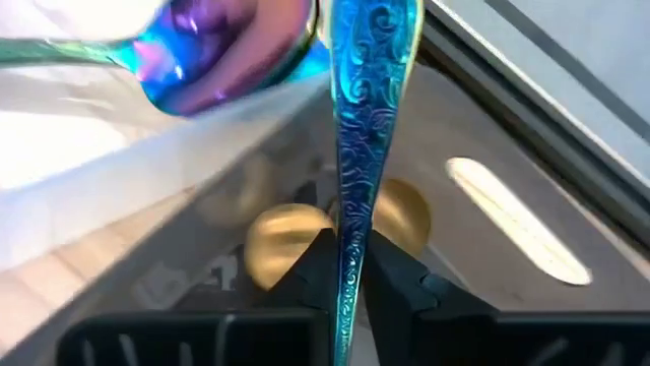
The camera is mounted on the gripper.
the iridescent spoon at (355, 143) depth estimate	7.7 centimetres
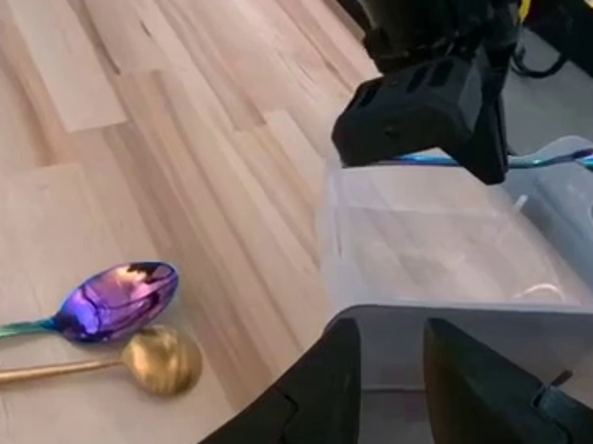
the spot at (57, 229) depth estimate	33.5 centimetres
